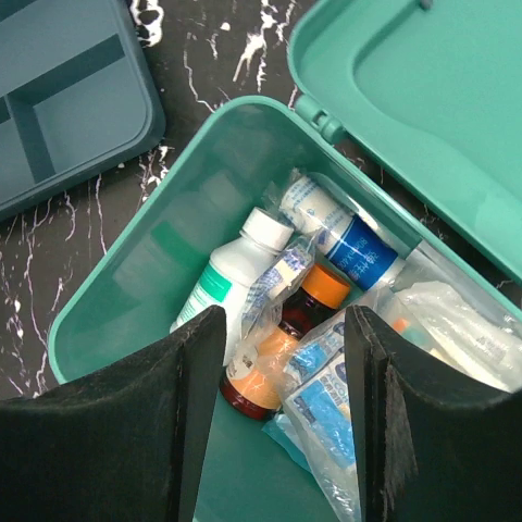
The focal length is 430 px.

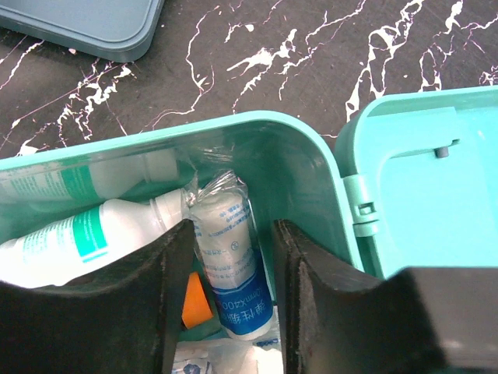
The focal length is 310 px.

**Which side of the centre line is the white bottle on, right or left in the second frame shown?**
left

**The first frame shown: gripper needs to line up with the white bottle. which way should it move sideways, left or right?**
right

